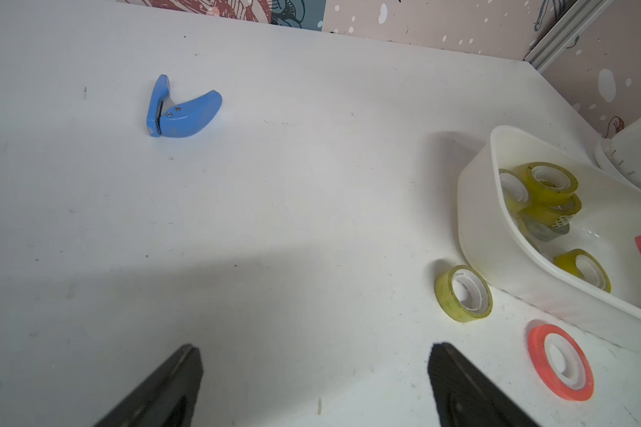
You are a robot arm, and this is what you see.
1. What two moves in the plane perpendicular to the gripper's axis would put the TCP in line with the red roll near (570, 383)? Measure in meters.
Shift 0.212 meters right and 0.136 meters down.
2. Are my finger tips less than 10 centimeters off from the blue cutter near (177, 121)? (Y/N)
N.
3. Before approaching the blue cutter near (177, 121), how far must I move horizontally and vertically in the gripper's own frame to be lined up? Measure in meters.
It's 0.116 meters left and 0.047 meters up.
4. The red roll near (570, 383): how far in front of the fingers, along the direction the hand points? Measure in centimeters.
Roughly 7.0 centimeters.
